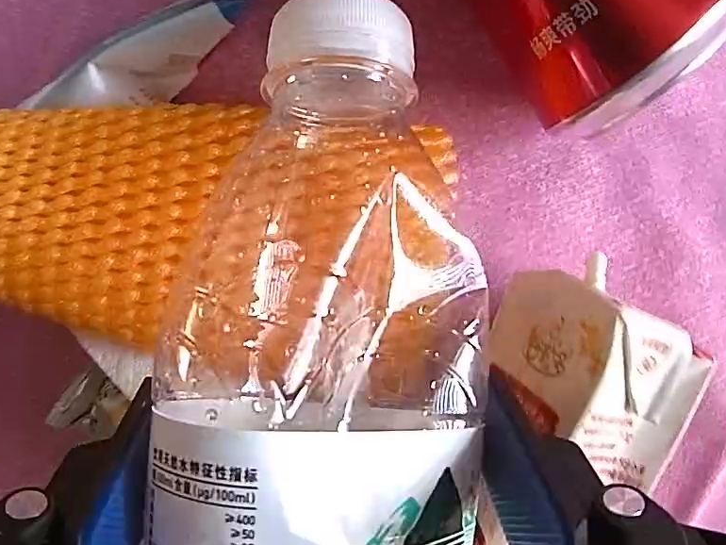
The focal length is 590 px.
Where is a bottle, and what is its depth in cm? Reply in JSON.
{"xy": [321, 368], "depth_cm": 9.1}
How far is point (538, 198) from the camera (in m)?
0.161
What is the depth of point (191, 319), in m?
0.101
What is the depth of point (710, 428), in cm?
15.0
